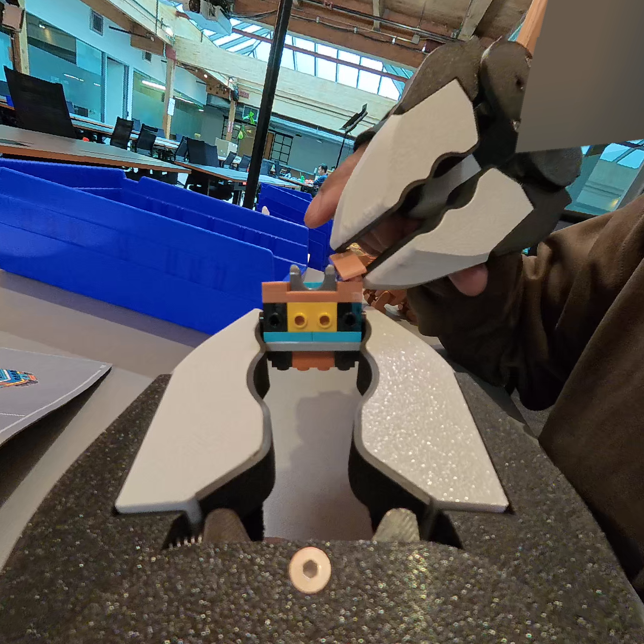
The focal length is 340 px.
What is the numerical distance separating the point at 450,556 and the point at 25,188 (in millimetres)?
400

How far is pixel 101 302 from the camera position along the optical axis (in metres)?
0.340

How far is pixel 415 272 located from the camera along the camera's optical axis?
12.9cm

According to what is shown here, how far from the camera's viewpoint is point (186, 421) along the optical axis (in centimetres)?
7.7

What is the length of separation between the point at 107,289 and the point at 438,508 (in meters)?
0.364

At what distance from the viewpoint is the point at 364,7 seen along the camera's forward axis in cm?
513.7

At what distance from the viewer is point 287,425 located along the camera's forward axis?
25.3cm

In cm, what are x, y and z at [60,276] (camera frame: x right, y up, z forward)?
(-25.9, 4.4, 33.4)

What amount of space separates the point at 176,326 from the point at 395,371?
0.977 feet

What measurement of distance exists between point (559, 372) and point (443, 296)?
0.485 ft

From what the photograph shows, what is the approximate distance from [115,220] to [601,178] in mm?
5475

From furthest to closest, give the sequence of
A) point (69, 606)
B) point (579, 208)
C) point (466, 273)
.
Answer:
point (579, 208)
point (466, 273)
point (69, 606)

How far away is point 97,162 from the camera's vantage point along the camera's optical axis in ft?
6.644

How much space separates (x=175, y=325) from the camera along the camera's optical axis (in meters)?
0.340

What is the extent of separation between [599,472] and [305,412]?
0.223 m

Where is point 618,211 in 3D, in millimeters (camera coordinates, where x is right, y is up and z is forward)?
(268, 98, 322)

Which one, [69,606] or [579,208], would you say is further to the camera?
[579,208]

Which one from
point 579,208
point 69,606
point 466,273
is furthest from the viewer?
point 579,208

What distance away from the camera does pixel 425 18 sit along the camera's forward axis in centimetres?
496.9

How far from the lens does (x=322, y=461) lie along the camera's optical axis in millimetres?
230

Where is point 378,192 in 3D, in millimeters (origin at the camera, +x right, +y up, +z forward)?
(19, 44, 121)
